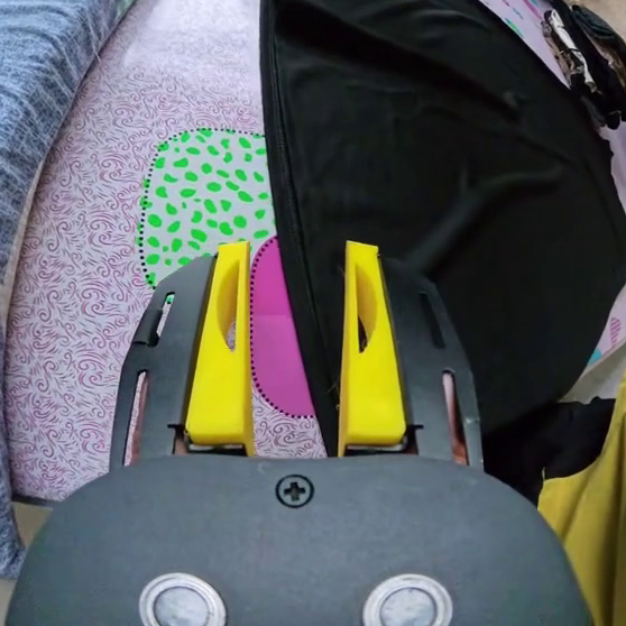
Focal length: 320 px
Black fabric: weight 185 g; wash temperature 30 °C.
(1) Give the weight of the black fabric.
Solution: 185 g
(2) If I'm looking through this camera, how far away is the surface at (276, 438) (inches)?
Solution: 8.6 inches
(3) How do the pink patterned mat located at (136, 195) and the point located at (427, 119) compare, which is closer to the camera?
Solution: The pink patterned mat
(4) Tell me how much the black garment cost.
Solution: I can't tell its price from the photo.
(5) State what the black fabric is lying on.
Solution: The black fabric is lying on a pink and white patterned surface.
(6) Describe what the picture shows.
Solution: A dark grey gripper with two yellow fingers is held over a black piece of fabric lying on a pink and white patterned surface, with blue-grey fabric on the left and yellow fabric at the lower right.
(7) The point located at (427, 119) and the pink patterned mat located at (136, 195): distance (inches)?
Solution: 12.5 inches
